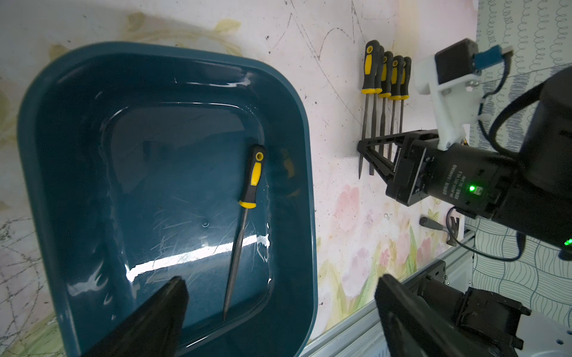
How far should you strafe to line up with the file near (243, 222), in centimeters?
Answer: Left by 4.0 centimetres
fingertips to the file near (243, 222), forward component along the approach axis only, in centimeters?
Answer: About 10.3 centimetres
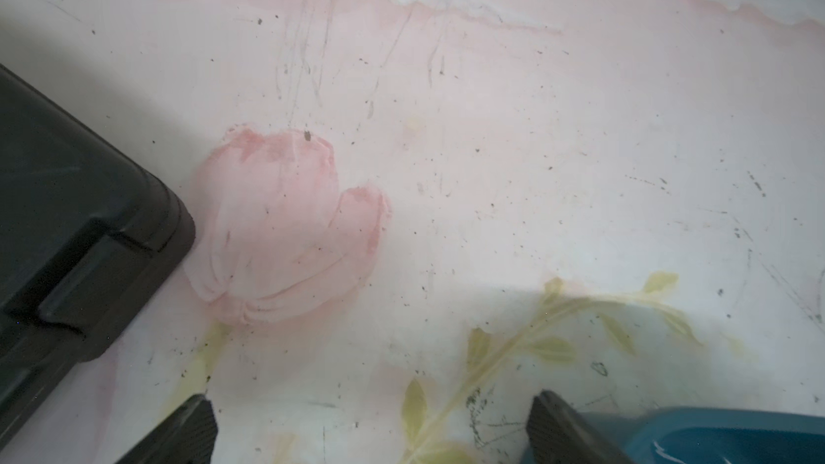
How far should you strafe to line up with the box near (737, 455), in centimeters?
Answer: Right by 19.1 centimetres
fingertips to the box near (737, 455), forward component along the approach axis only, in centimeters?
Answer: About 4.2 centimetres
